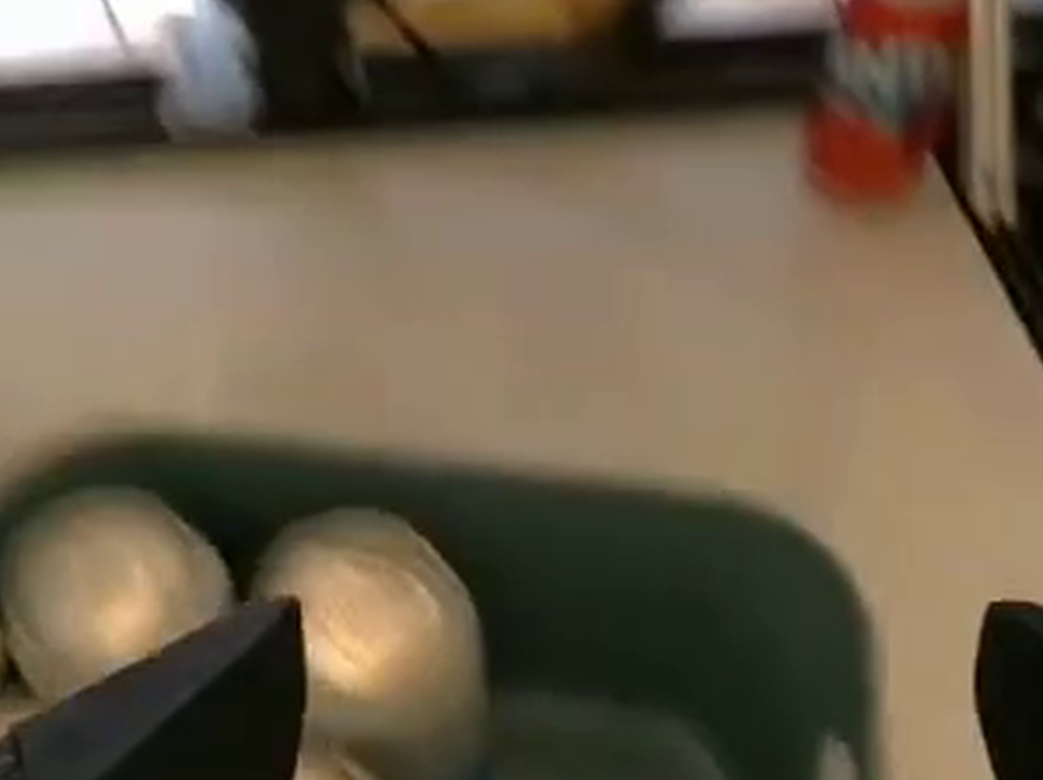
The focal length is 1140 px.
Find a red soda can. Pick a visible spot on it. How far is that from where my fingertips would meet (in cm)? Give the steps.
Where the fingertips would meet: at (611, 657), depth ≈ 11.0 cm
Red soda can: at (883, 117), depth ≈ 58.2 cm
Ahead = object depth − fingertip depth = 58.2 − 11.0 = 47.2 cm
Right of the fingertips ≈ 18.4 cm
Down from the fingertips ≈ -19.5 cm
Distance = √(ahead² + right² + down²) = √(47.2² + 18.4² + (-19.5)²) = 54.3 cm
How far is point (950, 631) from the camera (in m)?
0.464
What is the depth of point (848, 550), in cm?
49.1
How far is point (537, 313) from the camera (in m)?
0.582
